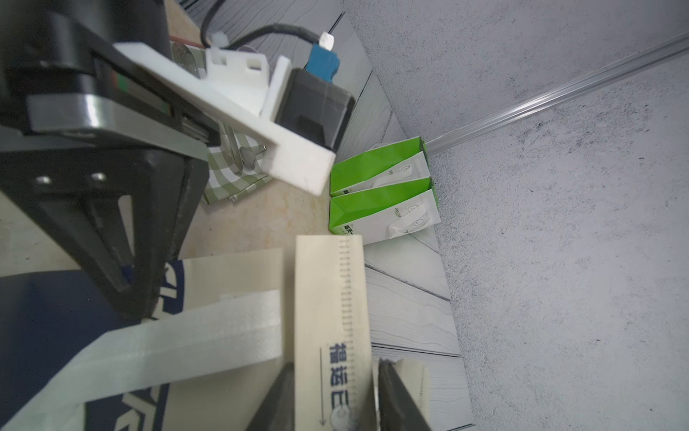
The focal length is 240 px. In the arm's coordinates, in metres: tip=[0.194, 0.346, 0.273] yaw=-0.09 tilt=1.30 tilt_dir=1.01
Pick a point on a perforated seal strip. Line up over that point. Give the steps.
Perforated seal strip: pixel (346, 287)
Spot straight below the gripper: (341, 367)
Offset right in the image ≈ -0.015 m (as if seen from straight overhead; perspective puts the point's pixel right of the landing spot)
Offset up in the image ≈ 0.024 m
Image right, in the arm's axes = (cos(yaw), sin(yaw)) = (cos(-0.09), sin(-0.09)) = (0.996, -0.090)
Image up, in the arm's axes = (-sin(yaw), cos(yaw)) = (0.090, 0.996)
Move = offset right * image right + offset up * image up = -0.015 * (0.996, -0.090) + 0.024 * (0.090, 0.996) = (-0.013, 0.025) m
Target = tip + move = (0.194, 0.346) + (-0.013, 0.025) = (0.181, 0.371) m
Length of the move = sqrt((-0.013)^2 + 0.025^2) = 0.028 m
Already lined up (within 0.02 m)? 0.028 >= 0.02, so no
